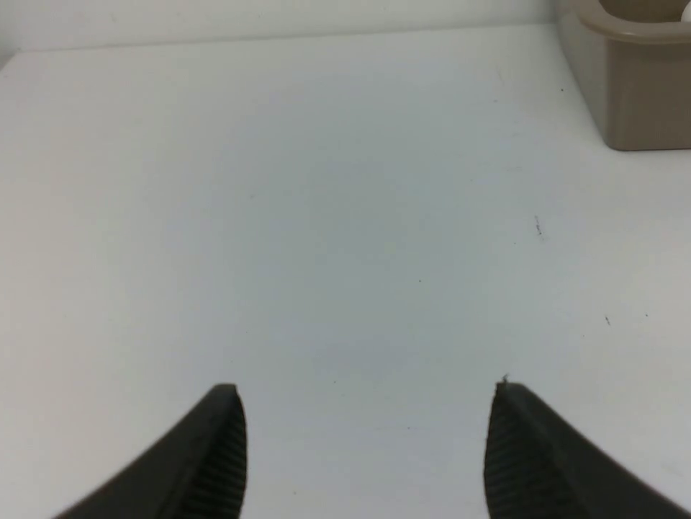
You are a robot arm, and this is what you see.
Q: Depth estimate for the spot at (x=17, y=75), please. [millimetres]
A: 544 millimetres
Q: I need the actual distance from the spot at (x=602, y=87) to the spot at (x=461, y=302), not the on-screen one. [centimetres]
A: 17.0 centimetres
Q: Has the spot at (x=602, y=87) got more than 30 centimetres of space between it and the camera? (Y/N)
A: Y
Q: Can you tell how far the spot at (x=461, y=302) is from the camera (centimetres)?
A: 32.7 centimetres
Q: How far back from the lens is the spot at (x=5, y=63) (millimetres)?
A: 590 millimetres
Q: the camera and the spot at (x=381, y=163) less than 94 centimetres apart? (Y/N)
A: Y
